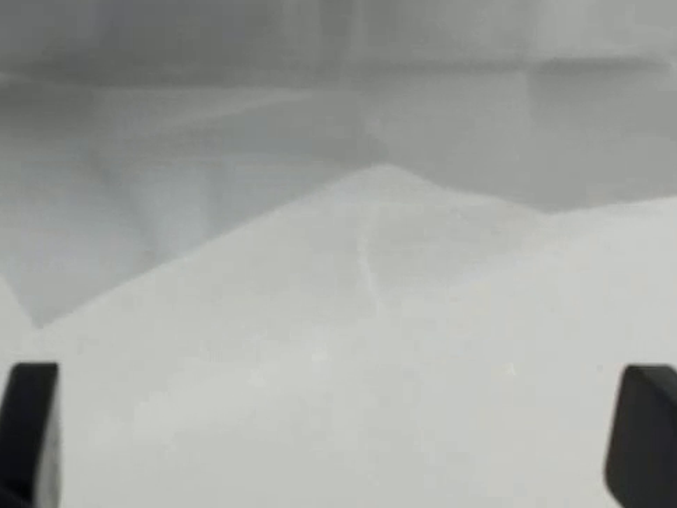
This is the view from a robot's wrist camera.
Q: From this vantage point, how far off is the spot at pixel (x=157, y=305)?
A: 20.4 centimetres
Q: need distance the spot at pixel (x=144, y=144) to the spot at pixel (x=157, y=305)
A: 3.8 centimetres
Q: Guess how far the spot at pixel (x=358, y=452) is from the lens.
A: 23.7 centimetres
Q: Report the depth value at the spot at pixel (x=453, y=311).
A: 21.4 centimetres
